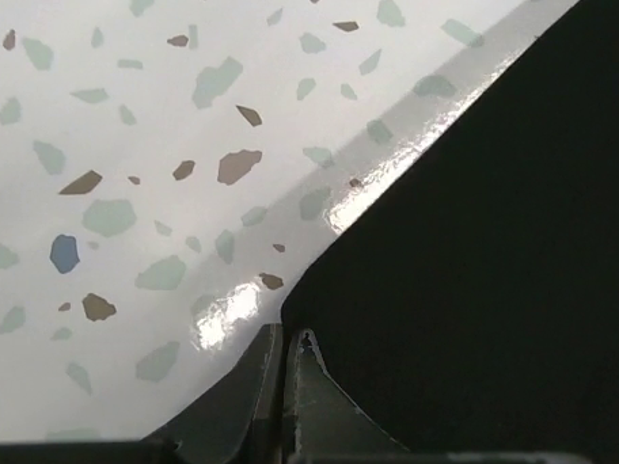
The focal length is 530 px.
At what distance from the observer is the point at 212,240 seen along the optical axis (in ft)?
0.727

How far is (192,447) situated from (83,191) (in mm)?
177

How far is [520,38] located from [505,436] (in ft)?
0.547

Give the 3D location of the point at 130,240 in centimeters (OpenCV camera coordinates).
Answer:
(-7.4, 0.4, 22.1)

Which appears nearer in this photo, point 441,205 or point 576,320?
point 576,320

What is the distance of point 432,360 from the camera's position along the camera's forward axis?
0.198m

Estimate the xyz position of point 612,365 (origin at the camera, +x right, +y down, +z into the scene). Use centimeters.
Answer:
(11.1, 4.9, 18.8)

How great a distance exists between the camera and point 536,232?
0.199 metres

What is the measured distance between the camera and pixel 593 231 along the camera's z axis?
7.71 inches

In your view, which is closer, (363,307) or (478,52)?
(363,307)

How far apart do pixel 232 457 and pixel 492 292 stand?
6.05 inches

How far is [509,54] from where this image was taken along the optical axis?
23.1cm

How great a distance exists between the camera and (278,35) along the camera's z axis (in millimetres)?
230

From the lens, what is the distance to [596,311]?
0.191 m

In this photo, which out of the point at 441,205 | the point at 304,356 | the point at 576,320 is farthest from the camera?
the point at 441,205

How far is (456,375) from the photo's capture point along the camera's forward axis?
196mm

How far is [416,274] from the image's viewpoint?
20.5 centimetres

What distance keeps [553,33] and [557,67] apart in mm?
20

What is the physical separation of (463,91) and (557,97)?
3.8 centimetres

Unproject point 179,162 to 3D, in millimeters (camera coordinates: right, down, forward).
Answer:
(-54, -29, 224)

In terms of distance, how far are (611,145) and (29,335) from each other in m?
0.244

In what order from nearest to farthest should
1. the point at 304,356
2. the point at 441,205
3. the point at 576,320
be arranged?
the point at 304,356, the point at 576,320, the point at 441,205
